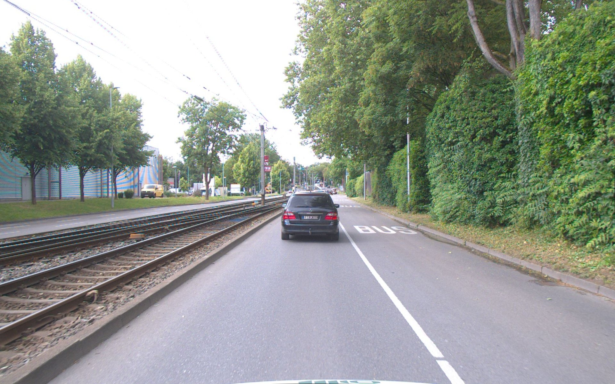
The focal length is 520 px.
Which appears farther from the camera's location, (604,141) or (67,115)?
(67,115)

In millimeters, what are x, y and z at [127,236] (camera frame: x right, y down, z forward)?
(-5709, 1383, 15969)

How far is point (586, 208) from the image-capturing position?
1003 cm

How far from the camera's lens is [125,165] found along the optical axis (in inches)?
2365

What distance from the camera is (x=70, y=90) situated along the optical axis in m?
42.4

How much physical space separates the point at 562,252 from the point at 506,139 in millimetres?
6603

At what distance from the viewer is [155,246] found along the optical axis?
14.2m

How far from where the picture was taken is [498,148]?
1652 cm

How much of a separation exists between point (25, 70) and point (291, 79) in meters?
21.0

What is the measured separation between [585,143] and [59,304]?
378 inches

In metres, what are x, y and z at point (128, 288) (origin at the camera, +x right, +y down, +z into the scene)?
(-2.75, 1.42, 7.73)

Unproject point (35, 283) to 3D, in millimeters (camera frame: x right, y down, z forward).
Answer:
(-4411, 1442, 8239)

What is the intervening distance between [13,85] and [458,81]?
26972mm

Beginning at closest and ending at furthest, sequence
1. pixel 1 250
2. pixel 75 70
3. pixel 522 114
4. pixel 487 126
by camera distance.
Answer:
pixel 1 250 < pixel 522 114 < pixel 487 126 < pixel 75 70

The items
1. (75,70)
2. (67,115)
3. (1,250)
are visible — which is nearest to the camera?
(1,250)

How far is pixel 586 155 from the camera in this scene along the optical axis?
997 cm

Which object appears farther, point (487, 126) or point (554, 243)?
point (487, 126)

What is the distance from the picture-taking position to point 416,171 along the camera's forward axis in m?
28.7

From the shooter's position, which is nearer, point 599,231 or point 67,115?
point 599,231

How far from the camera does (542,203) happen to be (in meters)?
14.2

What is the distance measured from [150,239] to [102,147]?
36.2m

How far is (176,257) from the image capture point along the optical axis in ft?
36.5

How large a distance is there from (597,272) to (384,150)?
33.5 meters
